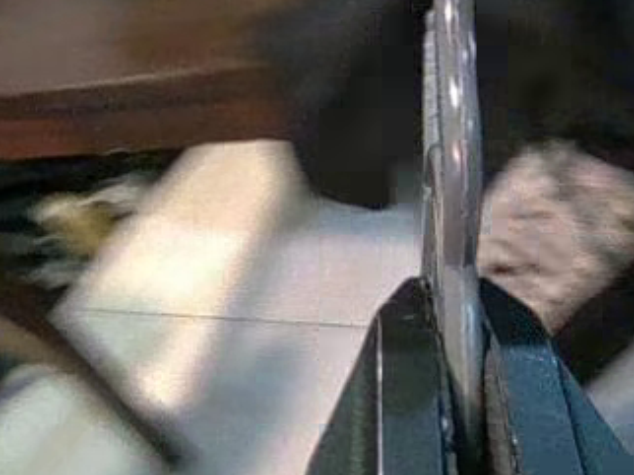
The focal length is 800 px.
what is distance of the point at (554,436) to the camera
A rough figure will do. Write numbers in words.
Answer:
seven centimetres
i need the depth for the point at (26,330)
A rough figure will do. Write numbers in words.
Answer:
ninety-four centimetres
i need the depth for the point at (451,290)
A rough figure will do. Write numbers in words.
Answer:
nine centimetres
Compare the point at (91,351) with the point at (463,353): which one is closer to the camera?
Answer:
the point at (463,353)
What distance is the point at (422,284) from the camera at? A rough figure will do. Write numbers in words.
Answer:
ten centimetres
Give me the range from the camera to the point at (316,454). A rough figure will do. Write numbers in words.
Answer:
eight centimetres
